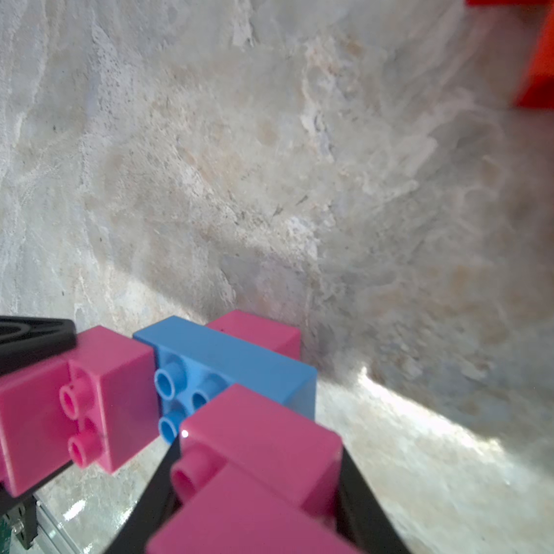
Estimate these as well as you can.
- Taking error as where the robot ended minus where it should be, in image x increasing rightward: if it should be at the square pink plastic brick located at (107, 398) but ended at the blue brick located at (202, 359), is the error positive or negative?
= positive
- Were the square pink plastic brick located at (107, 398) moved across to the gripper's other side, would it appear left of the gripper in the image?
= no
